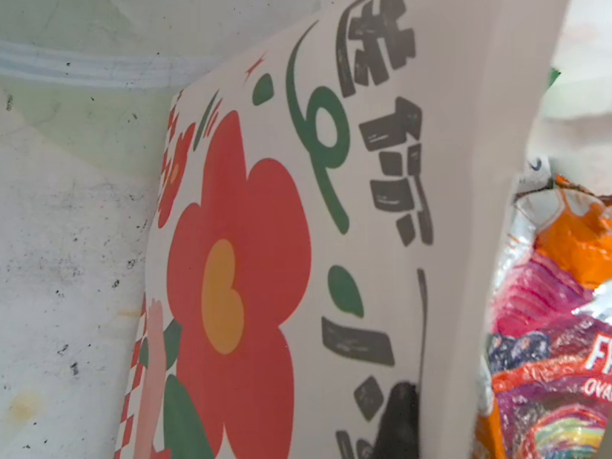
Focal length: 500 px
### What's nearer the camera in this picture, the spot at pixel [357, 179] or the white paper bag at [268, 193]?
The spot at pixel [357, 179].

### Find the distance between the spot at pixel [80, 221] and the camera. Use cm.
Roughly 31.3 centimeters from the viewpoint.

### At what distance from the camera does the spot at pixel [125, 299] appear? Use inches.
12.5 inches, roughly.

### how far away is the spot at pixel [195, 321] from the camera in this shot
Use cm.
It's 17.6 centimeters away.

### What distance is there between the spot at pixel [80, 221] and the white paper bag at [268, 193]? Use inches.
About 8.2 inches, straight-line.

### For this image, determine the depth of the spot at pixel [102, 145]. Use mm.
The spot at pixel [102, 145] sits about 317 millimeters away.

